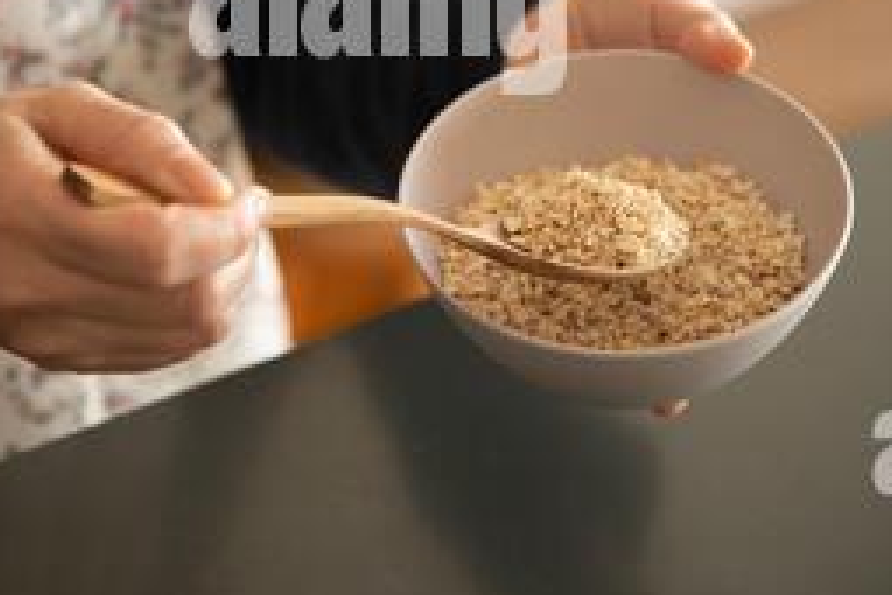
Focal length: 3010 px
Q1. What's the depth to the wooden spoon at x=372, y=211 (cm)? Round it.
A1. 95 cm

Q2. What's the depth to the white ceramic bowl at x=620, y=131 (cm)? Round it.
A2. 104 cm

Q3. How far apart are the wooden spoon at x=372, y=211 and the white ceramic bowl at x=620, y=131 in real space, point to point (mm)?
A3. 128 mm

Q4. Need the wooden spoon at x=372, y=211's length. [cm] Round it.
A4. 18 cm

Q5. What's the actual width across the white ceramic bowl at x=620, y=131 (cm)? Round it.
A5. 15 cm

